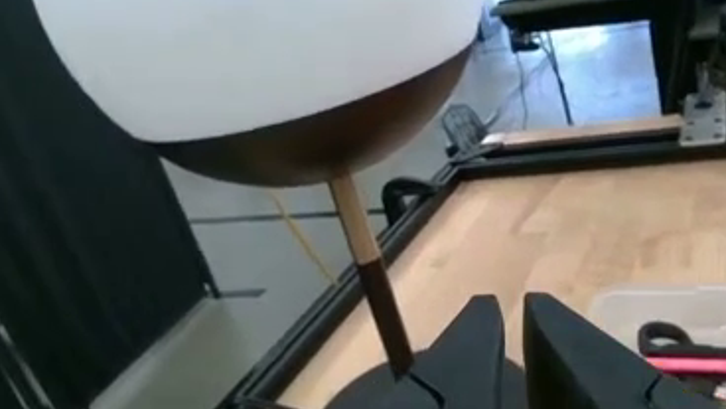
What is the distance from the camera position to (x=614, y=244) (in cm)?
58.5

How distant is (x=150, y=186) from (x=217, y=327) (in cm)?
58.7

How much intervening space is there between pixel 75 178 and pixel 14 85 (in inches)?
13.41

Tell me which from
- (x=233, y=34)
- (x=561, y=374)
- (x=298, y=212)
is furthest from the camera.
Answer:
(x=298, y=212)

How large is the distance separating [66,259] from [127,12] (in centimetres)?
217.3

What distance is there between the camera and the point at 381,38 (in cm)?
24.8

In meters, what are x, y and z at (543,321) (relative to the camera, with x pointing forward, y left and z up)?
(0.091, -0.026, -0.017)

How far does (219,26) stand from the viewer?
239 millimetres

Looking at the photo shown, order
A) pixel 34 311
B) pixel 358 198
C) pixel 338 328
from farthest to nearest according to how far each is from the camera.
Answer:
pixel 34 311 → pixel 338 328 → pixel 358 198

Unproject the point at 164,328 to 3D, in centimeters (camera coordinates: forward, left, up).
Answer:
(250.9, 73.1, -46.7)

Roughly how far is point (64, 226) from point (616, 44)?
2.45m

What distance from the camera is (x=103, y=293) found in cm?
232.0

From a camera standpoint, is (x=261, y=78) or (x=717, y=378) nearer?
(x=261, y=78)

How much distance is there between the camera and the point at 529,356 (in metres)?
0.10

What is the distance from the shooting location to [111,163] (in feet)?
7.83

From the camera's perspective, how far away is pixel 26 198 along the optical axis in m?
2.13

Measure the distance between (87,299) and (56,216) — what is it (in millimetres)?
296

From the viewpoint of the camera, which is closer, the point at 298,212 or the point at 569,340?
the point at 569,340

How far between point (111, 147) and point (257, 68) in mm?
2312

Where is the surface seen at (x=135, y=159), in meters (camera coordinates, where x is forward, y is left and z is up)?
(2.480, 0.827, 0.167)

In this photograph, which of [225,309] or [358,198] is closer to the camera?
[358,198]

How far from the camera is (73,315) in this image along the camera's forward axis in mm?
2227

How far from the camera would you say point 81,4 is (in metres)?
0.25
